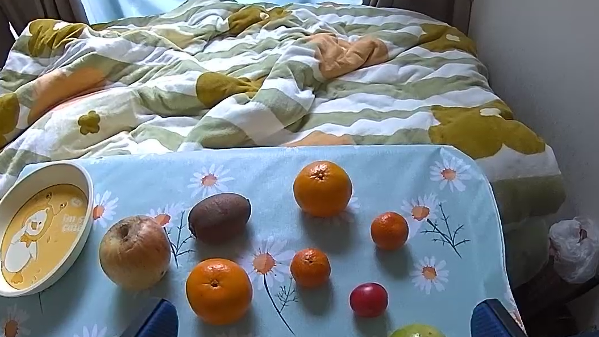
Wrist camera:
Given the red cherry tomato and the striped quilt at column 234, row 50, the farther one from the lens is the striped quilt.
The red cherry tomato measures 33 millimetres across.
